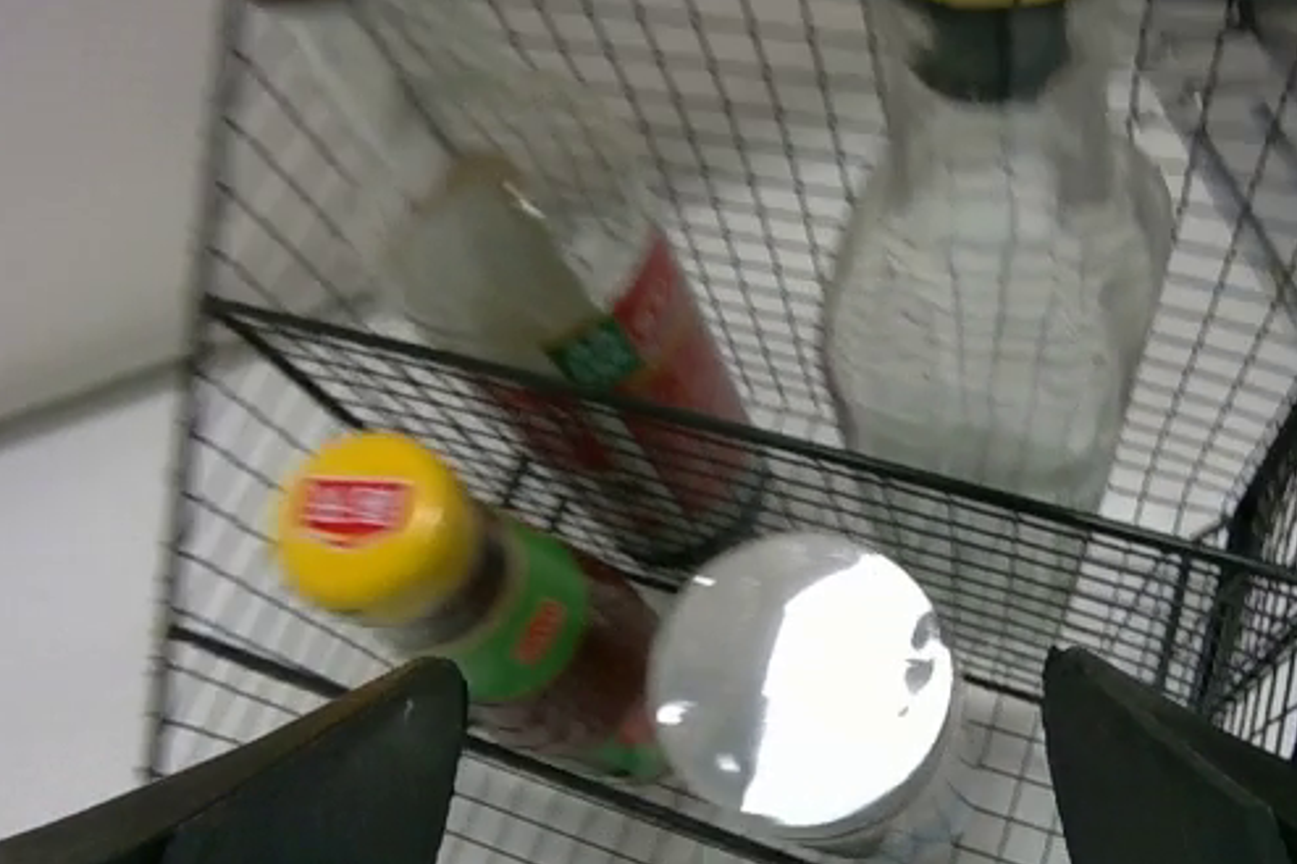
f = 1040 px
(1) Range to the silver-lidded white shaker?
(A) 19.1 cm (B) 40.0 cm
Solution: A
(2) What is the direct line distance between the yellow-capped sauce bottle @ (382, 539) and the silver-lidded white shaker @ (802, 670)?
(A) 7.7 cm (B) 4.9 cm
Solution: A
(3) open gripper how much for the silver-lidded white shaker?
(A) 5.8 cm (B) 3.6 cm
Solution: A
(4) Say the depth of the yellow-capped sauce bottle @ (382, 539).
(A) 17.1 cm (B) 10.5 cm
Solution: A
